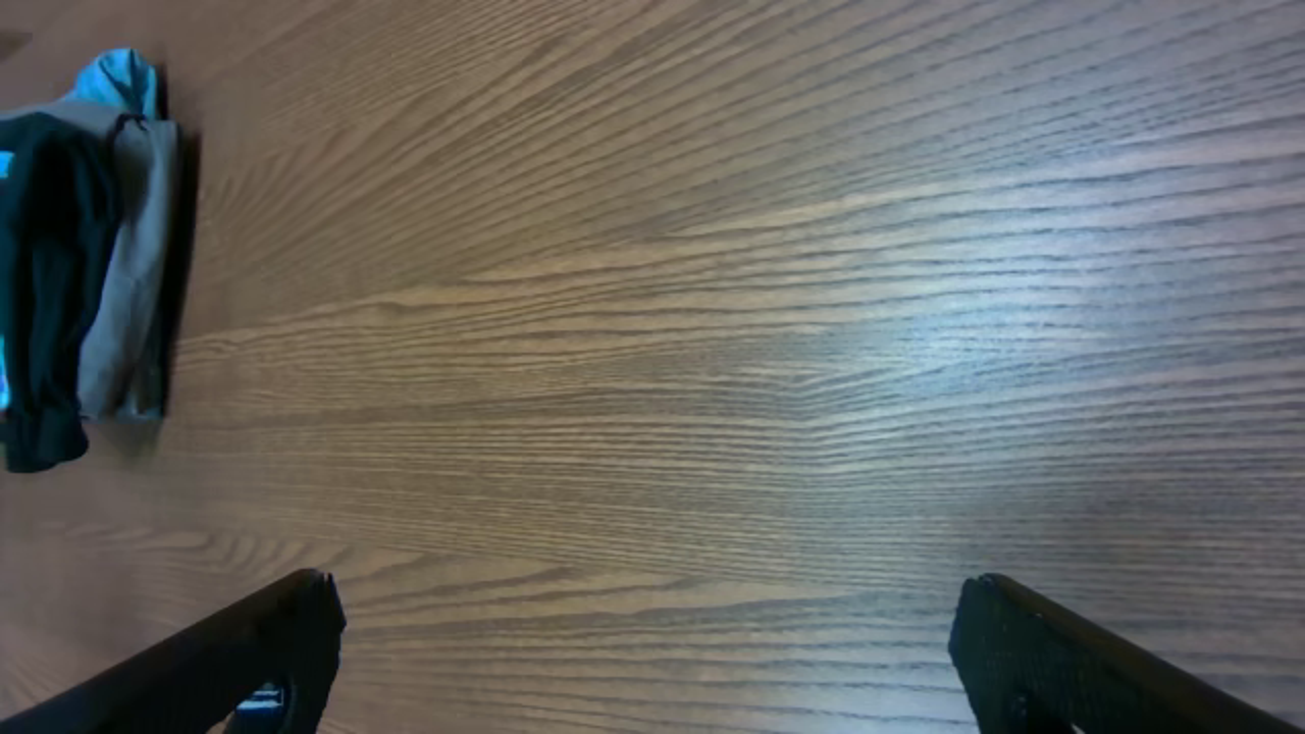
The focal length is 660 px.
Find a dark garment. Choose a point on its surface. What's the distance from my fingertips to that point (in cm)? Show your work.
Where the fingertips would meet: at (645, 607), depth: about 9.5 cm
Dark garment: at (62, 204), depth: about 48.7 cm
Ahead = object depth - fingertip depth = 48.7 - 9.5 = 39.2 cm
Right of the fingertips: about -43.4 cm
Down from the fingertips: about -15.3 cm
Total distance = sqrt(ahead^2 + right^2 + down^2) = sqrt(39.2^2 + (-43.4)^2 + (-15.3)^2) = 60.5 cm
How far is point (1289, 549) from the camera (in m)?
0.206
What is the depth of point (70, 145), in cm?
48.0
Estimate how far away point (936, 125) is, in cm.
25.9
